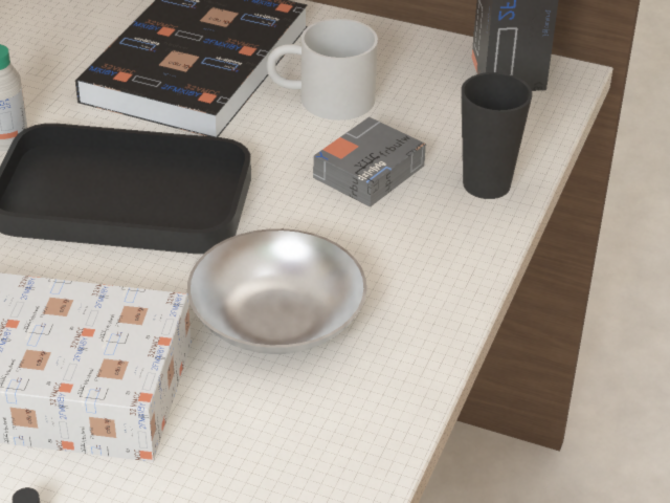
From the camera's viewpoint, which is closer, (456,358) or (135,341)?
(135,341)

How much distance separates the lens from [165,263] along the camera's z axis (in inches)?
53.06

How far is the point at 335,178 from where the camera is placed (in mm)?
1429

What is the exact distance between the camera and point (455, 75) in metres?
1.60

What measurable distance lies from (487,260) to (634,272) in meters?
1.06

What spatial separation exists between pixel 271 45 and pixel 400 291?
1.286 ft

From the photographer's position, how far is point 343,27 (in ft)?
5.07

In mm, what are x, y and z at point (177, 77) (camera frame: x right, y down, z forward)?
(-167, -184, 1534)

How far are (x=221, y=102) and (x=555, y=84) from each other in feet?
1.22

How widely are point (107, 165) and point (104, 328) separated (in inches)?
12.19

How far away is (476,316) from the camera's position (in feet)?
4.26

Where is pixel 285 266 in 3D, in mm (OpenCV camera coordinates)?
(-46, 14, 1328)

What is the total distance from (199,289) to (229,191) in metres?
0.17

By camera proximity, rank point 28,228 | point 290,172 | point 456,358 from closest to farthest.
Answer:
point 456,358 < point 28,228 < point 290,172

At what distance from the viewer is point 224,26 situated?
161.3 centimetres

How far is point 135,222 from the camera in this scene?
1388mm

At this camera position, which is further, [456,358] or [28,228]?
[28,228]

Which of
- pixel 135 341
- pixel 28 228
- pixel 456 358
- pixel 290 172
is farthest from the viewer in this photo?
pixel 290 172

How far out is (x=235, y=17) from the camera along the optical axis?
5.345 feet

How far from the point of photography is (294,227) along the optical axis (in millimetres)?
1391

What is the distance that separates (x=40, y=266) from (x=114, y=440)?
0.835ft

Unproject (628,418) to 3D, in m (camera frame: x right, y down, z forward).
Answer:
(0.427, 0.243, 2.113)
